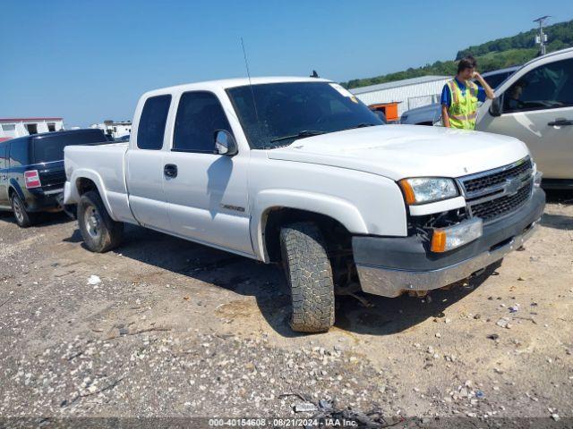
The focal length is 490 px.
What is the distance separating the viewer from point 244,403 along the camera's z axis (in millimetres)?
2996

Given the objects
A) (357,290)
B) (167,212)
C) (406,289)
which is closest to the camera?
(406,289)

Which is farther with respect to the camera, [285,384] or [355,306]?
[355,306]

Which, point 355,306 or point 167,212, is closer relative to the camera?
point 355,306

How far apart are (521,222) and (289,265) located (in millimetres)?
1653

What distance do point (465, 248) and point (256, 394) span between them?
1587 mm

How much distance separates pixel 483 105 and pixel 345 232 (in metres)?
3.94

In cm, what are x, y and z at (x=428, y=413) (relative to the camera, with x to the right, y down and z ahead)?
(78, 110, 272)

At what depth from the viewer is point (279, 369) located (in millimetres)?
3291

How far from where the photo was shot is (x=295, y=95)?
4457 mm

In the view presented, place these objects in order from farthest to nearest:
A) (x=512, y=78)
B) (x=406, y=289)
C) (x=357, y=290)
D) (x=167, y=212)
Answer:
(x=512, y=78) → (x=167, y=212) → (x=357, y=290) → (x=406, y=289)

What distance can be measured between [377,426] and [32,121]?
1346 inches

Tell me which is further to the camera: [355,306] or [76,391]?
[355,306]

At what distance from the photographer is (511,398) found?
2.75 metres

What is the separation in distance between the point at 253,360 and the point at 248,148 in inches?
63.0

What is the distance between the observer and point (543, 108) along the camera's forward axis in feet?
19.1

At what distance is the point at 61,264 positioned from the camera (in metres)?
6.46

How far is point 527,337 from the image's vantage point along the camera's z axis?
10.8ft

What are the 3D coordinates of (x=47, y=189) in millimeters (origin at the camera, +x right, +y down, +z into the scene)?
(-4379, -468, 9078)

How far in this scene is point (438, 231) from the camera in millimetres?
2955

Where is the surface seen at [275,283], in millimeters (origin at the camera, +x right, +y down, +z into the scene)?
(-107, 666, 4750)

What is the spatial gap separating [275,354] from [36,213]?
7844 mm

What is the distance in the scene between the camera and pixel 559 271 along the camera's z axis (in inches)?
166
